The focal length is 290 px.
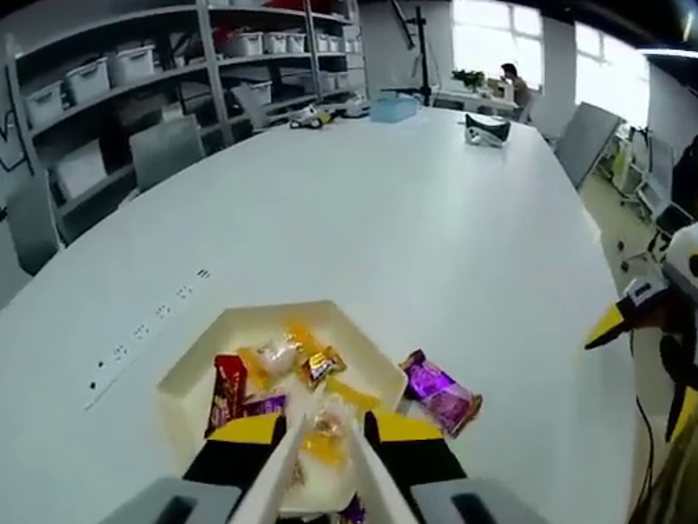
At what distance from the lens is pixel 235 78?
2.480 metres

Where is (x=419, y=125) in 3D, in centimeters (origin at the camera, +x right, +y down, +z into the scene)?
(30.0, -56.7, 109.4)

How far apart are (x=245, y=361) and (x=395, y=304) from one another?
17.4 centimetres

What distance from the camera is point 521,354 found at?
25.8cm

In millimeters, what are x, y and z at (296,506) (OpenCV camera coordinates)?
(-31, 164, 143)

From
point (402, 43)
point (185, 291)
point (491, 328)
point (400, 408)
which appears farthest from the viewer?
point (402, 43)

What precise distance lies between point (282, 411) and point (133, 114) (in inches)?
105.06

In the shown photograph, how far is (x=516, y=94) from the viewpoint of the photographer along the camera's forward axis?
2.682 meters

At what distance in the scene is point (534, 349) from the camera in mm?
261

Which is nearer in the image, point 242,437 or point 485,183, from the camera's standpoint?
point 242,437

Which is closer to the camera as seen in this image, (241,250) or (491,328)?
(491,328)

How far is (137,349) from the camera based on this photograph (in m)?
0.279

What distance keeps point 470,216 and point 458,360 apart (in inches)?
11.69

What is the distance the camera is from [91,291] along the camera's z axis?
0.376 m

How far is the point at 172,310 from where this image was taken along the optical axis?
33.3 cm

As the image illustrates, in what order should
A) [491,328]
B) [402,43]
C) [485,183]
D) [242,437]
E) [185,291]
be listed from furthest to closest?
[402,43] → [485,183] → [185,291] → [491,328] → [242,437]

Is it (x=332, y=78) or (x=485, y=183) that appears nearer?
(x=485, y=183)

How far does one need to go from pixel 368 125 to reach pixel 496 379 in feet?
3.573

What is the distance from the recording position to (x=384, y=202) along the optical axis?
524 mm

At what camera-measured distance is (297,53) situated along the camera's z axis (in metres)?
2.514

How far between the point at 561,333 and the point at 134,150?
2004 mm

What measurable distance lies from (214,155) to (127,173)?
3.920ft

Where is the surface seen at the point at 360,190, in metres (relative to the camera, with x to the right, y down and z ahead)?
(0.024, -0.144, 0.575)
